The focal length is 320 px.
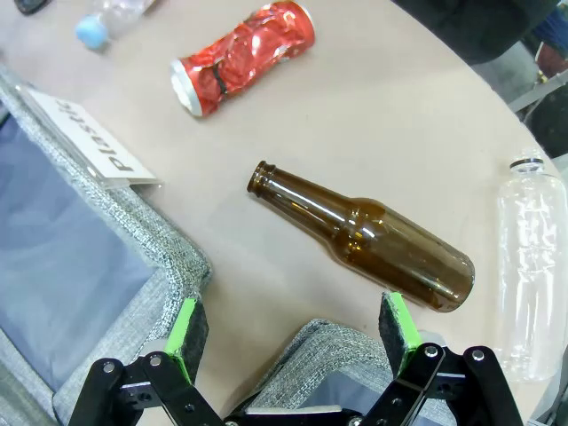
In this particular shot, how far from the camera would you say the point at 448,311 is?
0.230 meters

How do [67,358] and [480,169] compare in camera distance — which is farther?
[480,169]

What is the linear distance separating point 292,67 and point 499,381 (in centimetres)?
28.0

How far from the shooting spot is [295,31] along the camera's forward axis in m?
0.235

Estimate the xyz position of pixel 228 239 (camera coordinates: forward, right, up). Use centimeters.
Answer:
(24.7, -4.3, -1.6)

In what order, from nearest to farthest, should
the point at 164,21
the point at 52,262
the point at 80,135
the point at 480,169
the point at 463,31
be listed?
the point at 80,135, the point at 52,262, the point at 164,21, the point at 480,169, the point at 463,31

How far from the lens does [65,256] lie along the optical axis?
0.217m

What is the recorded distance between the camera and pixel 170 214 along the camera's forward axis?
0.243 m

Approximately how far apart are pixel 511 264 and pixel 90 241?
1.329 ft

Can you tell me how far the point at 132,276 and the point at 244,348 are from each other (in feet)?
0.336

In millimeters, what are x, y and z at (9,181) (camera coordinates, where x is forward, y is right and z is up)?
(214, -251, 34)

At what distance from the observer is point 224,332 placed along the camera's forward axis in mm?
237

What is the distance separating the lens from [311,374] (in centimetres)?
22.6

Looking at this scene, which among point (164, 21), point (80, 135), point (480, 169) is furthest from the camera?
point (480, 169)

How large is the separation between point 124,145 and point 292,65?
166mm

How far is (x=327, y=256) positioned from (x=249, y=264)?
0.062m

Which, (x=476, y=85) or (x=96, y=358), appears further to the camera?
(x=476, y=85)

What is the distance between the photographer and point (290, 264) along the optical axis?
0.824 feet

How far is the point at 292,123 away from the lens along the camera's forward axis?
26.6cm

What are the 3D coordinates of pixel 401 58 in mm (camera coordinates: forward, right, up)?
(292, 123, 168)

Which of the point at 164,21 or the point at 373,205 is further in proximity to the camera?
the point at 164,21

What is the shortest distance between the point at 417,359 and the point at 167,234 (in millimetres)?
149

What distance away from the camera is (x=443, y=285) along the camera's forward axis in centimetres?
21.9
